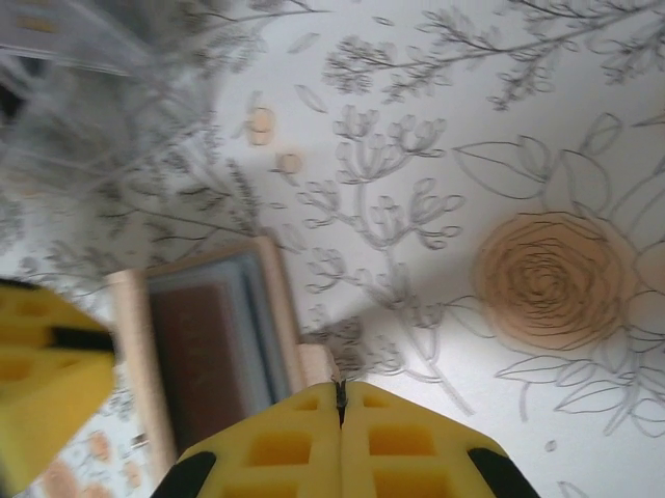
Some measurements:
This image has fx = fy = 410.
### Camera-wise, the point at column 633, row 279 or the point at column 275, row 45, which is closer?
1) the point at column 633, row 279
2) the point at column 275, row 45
1

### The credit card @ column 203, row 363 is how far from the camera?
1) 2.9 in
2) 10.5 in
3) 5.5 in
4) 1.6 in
3

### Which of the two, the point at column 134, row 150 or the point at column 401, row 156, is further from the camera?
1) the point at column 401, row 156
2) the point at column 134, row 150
2

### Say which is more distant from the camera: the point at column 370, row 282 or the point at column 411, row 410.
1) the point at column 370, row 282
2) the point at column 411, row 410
1

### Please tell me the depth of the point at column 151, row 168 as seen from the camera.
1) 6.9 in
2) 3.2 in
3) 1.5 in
1

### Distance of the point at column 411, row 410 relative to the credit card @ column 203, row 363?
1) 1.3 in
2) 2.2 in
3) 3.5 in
3

